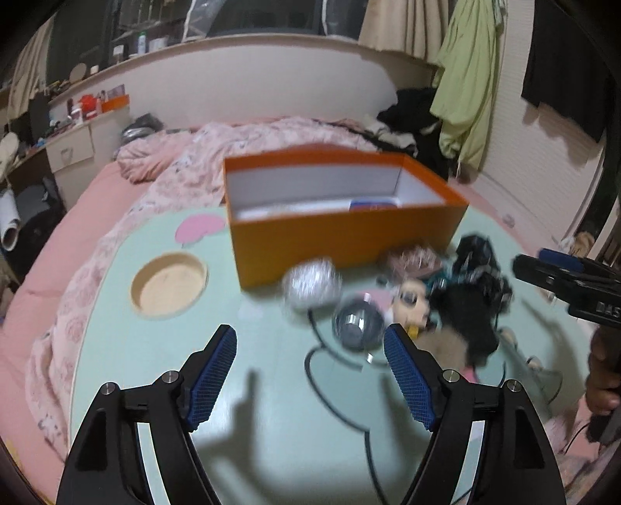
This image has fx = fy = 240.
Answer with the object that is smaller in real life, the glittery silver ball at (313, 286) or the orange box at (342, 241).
the glittery silver ball
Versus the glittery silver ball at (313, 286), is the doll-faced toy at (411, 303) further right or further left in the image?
right
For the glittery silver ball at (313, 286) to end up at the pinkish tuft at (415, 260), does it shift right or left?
right
